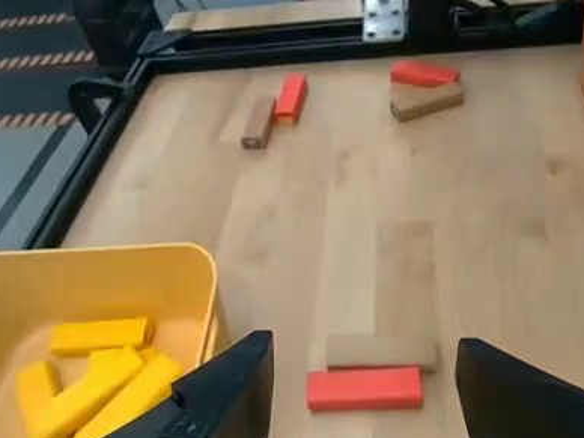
Is the tan block at column 380, row 351 rightward of where the gripper currently is?
Answer:
yes
How far away is the red block at column 365, row 387 from the hand's fingertips, in m?
Answer:
0.220 m
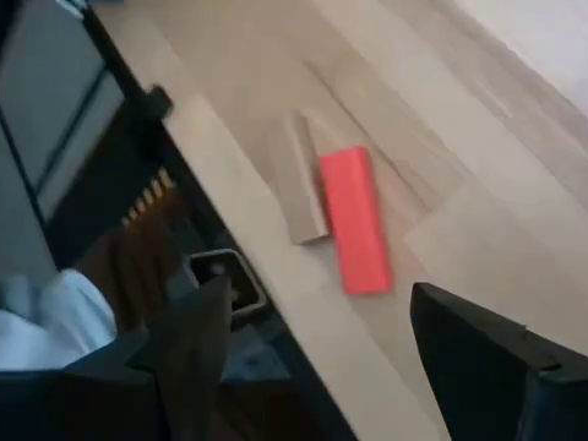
Is the red block at column 354, row 219 rightward of where the gripper currently is?
Answer:
yes
